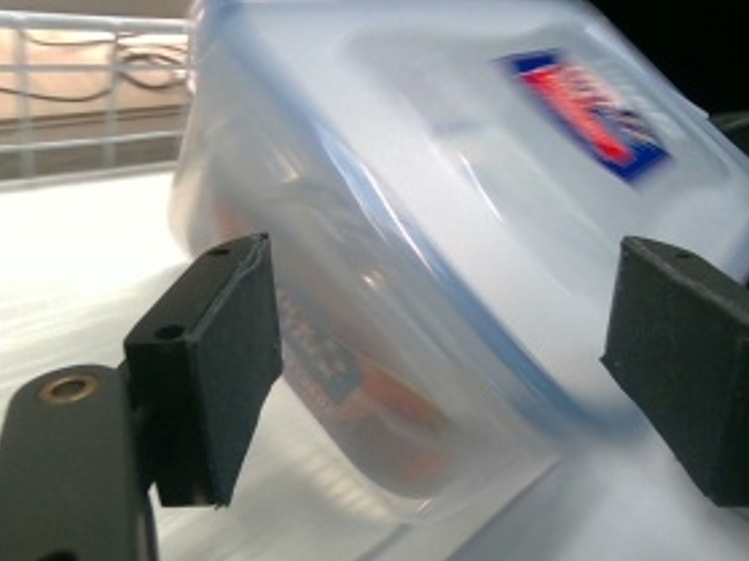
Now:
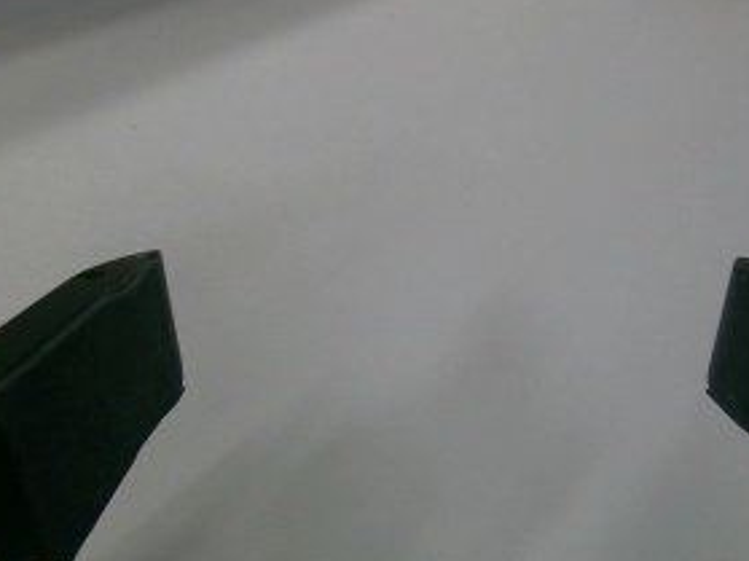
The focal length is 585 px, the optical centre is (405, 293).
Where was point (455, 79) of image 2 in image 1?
out of view
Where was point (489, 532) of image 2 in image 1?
out of view
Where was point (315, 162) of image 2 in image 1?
out of view
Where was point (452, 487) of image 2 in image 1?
out of view
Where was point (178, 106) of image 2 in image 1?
out of view
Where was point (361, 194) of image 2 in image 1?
out of view
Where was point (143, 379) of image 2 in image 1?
on the gripper
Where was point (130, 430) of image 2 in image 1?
on the gripper
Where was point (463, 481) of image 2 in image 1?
out of view
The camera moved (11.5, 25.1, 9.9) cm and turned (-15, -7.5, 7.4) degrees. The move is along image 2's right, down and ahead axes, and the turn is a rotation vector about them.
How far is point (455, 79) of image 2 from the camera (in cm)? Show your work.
Match in image 1: out of view, so can't triangulate
Estimated depth ≈ 21.6 cm
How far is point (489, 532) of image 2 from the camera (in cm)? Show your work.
Match in image 1: out of view, so can't triangulate
Estimated depth ≈ 12.8 cm
